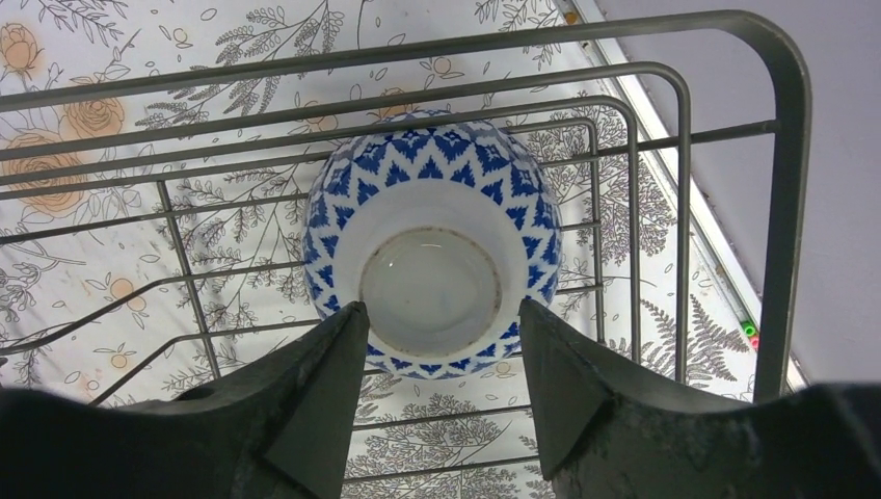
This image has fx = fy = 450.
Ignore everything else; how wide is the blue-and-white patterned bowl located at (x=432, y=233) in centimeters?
Approx. 9.7 centimeters.
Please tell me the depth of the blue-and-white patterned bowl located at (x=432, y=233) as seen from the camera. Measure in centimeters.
Approx. 14.7 centimeters.
